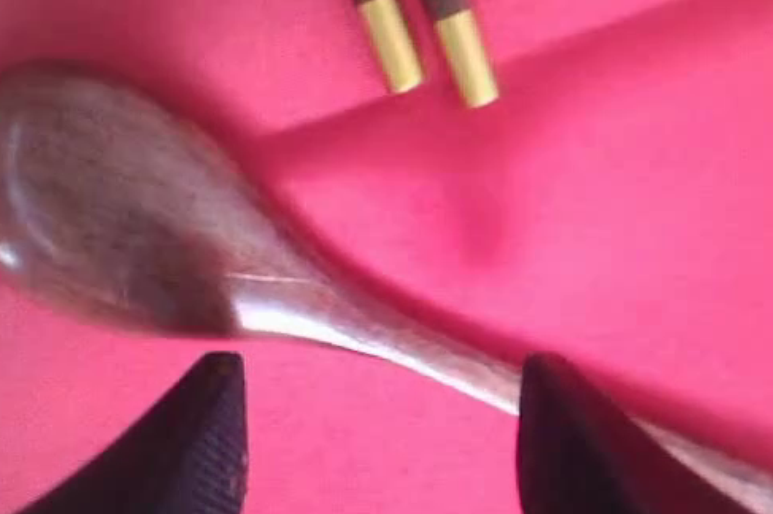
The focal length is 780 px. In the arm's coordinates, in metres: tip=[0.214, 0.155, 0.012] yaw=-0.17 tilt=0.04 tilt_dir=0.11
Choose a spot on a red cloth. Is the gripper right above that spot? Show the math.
Red cloth: pixel (662, 214)
Going straight down, the gripper lands at: (382, 349)
Offset right in the image: about 0.050 m
Offset up in the image: about 0.023 m
Image right, in the arm's axes = (cos(yaw), sin(yaw)) = (cos(-0.17), sin(-0.17)) = (0.986, -0.169)
Image up, in the arm's axes = (-sin(yaw), cos(yaw)) = (0.169, 0.986)
Move = offset right * image right + offset up * image up = 0.050 * (0.986, -0.169) + 0.023 * (0.169, 0.986) = (0.053, 0.014) m
New position = tip + move = (0.214, 0.155) + (0.053, 0.014) = (0.267, 0.169) m
Length of the move = sqrt(0.053^2 + 0.014^2) = 0.055 m
Lined up (within 0.02 m)? 0.055 >= 0.02, so no
